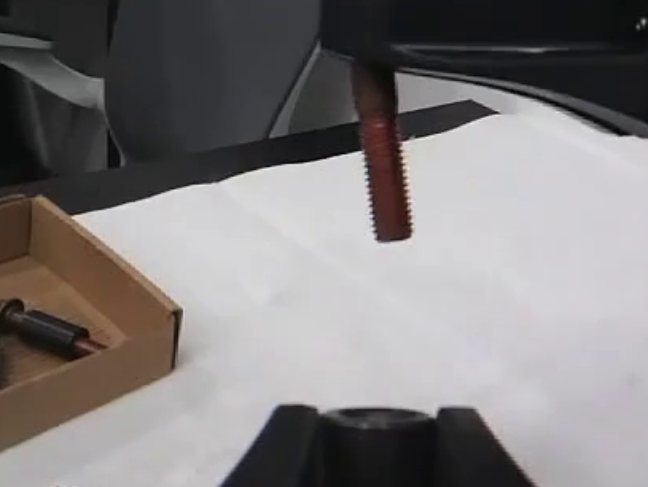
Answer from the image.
(1) How much distance lies between the surface at (88, 75) and the surface at (250, 279), point to point, in millimeters? Number only.
Solution: 893
(2) Not the pixel distance, the real one: how far is the surface at (484, 236) from the surface at (519, 172), in millimeters? Number only.
Solution: 144
(3) From this vantage point, how far off is the surface at (88, 75), in millimeters? Number only.
Solution: 1297
